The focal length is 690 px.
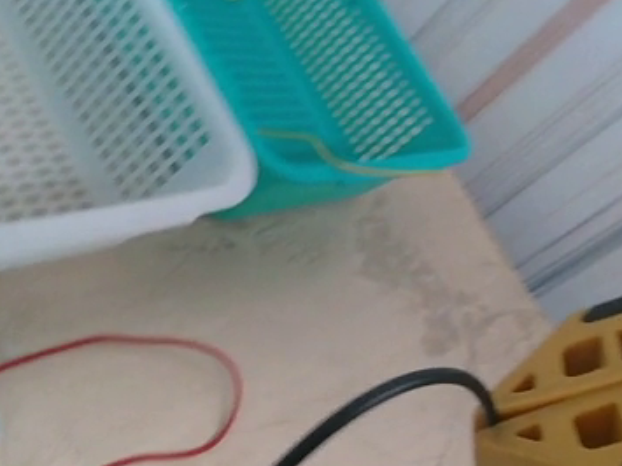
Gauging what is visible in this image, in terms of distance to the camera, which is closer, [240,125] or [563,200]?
[240,125]

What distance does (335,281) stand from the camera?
22.12 inches

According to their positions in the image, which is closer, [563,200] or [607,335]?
[607,335]

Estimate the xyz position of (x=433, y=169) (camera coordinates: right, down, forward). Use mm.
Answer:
(98, -50, 547)

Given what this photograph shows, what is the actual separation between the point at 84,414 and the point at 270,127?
324 mm

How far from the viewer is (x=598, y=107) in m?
0.742

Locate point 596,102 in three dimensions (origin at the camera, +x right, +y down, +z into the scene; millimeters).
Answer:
(311, -141, 742)

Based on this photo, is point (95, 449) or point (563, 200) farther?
point (563, 200)

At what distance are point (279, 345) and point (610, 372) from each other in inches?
14.02

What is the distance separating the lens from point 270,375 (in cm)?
46.6

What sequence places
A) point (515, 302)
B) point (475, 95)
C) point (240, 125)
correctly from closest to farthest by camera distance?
point (240, 125), point (515, 302), point (475, 95)

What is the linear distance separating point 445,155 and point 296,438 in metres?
0.260

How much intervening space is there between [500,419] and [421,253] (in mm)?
513

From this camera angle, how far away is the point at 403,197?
695mm

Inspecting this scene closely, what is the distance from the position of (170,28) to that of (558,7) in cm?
49.8

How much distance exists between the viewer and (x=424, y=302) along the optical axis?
619mm

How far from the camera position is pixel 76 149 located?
465 millimetres

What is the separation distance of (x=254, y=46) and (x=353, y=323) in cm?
29.4

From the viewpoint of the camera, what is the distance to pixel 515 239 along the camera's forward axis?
0.822m

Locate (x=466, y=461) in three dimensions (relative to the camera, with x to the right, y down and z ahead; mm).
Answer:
(126, 185, 535)

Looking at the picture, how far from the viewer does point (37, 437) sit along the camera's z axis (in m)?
0.352

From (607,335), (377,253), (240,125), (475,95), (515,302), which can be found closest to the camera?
(607,335)

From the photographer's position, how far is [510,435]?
0.480 ft
